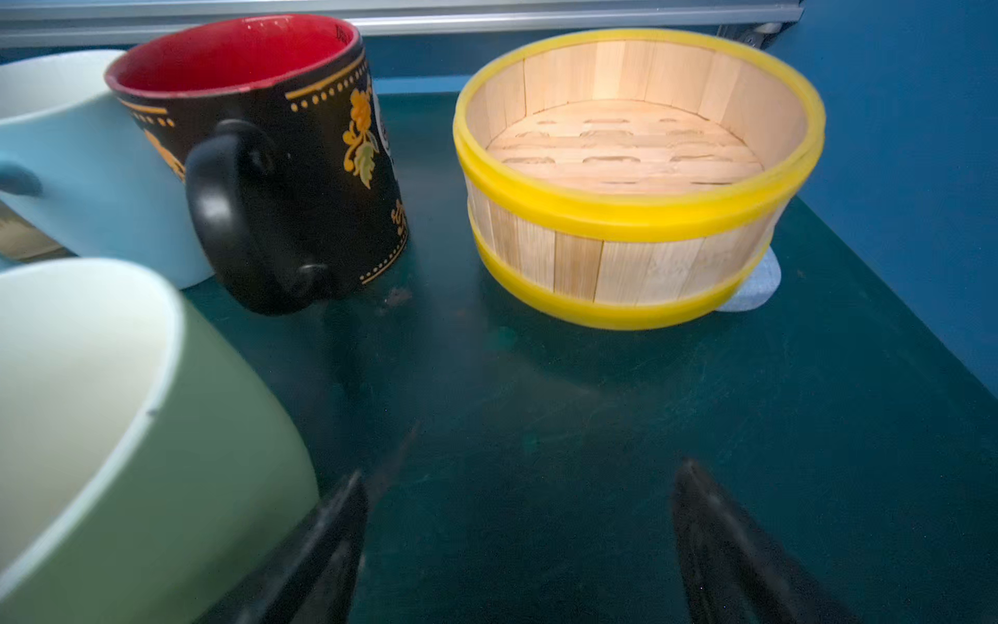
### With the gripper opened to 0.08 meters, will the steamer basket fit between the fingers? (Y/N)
N

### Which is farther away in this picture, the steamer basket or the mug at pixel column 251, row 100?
The steamer basket

